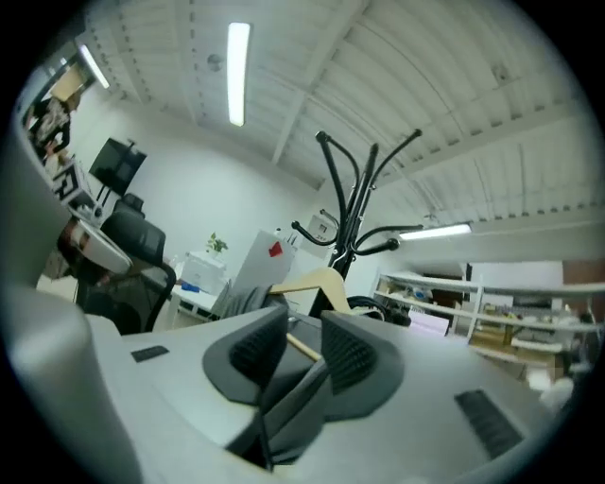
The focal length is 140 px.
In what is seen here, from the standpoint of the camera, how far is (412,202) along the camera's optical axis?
1.92 m

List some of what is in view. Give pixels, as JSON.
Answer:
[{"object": "hanger", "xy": [312, 282]}]

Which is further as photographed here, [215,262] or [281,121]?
[281,121]

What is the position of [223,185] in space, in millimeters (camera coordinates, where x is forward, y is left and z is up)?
(1944, 1203, 830)

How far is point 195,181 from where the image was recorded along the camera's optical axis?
5.864 ft

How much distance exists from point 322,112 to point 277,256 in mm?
1748

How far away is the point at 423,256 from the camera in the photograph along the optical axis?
2.74 meters

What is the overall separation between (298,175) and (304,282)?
8.021 ft

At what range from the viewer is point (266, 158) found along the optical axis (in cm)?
221.5

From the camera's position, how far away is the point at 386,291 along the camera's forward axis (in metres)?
2.60

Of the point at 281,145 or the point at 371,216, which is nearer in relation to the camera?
the point at 281,145

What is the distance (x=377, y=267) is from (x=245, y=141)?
3580 mm

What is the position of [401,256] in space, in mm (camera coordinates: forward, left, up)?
(3243, -2554, -430)

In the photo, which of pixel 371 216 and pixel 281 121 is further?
pixel 371 216

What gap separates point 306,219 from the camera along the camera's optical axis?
221.4 cm

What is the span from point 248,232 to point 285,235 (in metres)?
0.56

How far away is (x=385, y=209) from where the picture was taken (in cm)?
243.7

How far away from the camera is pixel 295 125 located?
1584 mm
